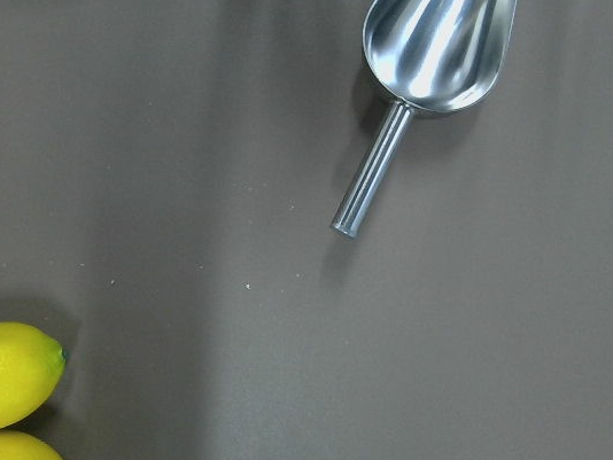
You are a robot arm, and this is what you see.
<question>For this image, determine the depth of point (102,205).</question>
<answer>38.6 centimeters.</answer>
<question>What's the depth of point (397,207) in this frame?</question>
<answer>39.7 centimeters.</answer>
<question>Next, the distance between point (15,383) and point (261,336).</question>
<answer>16.2 centimeters.</answer>
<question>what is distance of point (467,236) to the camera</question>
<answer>40.0 centimeters.</answer>
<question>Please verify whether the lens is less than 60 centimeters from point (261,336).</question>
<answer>Yes.</answer>
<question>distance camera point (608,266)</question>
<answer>40.6 centimeters.</answer>
